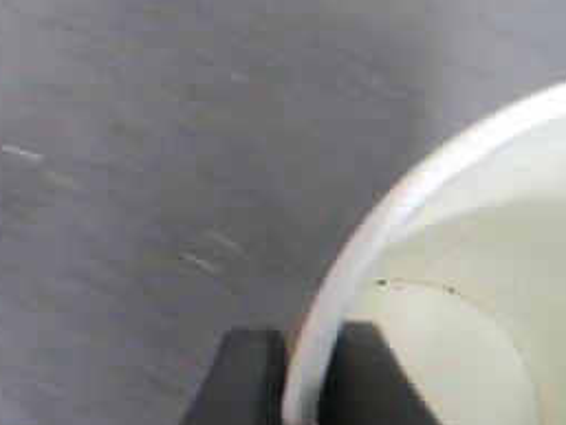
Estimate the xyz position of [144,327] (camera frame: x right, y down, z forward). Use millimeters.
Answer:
(-44, 36, 346)

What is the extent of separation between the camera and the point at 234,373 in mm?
104

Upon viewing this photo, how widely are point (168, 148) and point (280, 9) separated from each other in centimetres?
6.9

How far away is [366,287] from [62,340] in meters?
0.173

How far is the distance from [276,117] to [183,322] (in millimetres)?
80

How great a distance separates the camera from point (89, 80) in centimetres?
37.2

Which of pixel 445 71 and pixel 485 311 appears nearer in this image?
pixel 485 311

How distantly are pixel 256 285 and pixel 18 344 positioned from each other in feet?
0.250

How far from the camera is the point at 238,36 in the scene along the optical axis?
38.7 centimetres

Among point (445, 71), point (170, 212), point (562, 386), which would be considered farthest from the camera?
point (445, 71)

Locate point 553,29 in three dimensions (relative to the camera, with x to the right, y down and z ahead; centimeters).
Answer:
(10.3, -6.9, 40.7)

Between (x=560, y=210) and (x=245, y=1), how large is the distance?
0.255m

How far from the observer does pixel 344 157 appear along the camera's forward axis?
37.7cm

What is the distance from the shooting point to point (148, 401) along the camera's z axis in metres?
0.339

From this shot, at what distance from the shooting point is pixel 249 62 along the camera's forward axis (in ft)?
1.260

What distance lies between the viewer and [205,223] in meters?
0.361

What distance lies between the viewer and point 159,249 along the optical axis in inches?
14.00

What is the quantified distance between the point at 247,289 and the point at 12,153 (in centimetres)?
9.0

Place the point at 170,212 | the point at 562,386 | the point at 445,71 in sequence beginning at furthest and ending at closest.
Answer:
1. the point at 445,71
2. the point at 170,212
3. the point at 562,386

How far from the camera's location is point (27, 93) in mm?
367

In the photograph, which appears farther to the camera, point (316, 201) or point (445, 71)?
point (445, 71)

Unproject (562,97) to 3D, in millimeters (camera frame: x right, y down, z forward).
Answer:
(30, -12, 116)
